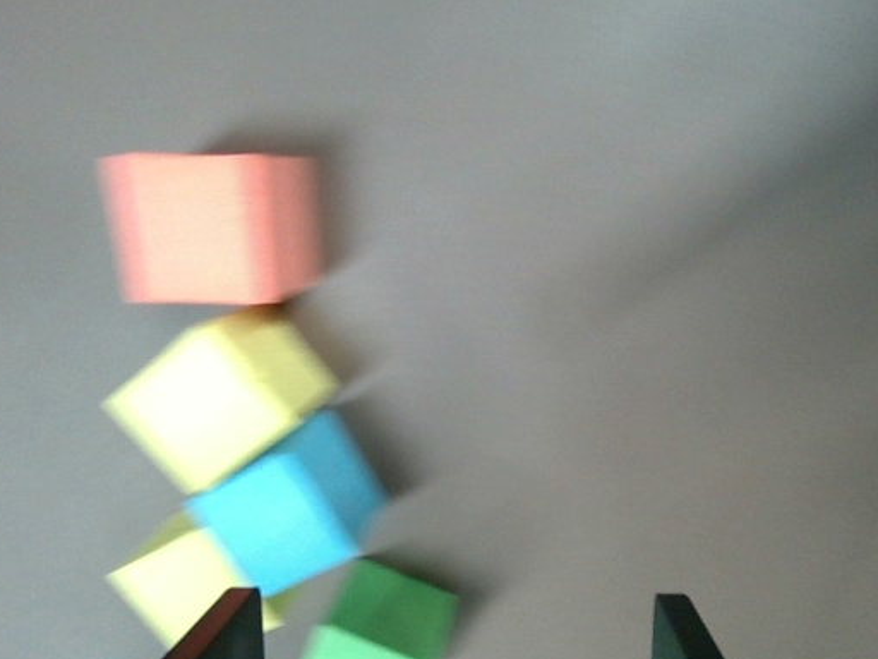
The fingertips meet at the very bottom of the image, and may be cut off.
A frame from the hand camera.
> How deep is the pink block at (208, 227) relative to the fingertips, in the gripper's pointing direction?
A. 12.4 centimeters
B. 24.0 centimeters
A. 12.4 centimeters
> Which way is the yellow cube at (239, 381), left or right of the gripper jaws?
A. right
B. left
B. left
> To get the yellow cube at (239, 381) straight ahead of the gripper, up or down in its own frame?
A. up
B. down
A. up
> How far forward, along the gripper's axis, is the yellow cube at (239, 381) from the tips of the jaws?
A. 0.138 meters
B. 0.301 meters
A. 0.138 meters
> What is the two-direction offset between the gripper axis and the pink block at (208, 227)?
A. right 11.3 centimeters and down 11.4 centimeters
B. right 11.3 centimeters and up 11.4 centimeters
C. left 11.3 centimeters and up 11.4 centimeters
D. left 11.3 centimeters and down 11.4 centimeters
C. left 11.3 centimeters and up 11.4 centimeters
